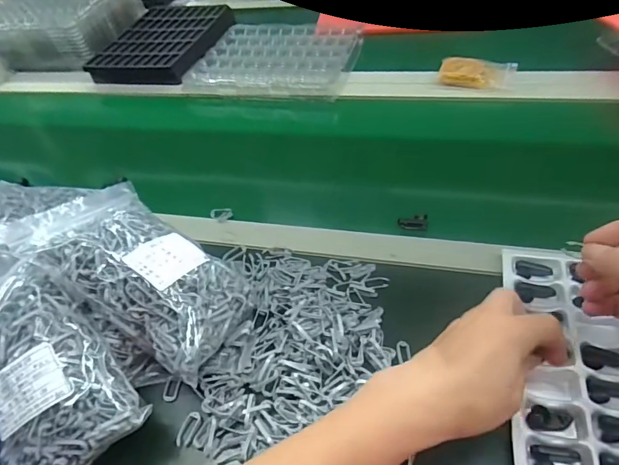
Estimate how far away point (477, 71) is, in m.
0.708
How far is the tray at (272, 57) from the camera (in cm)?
83.3
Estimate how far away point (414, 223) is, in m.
0.538
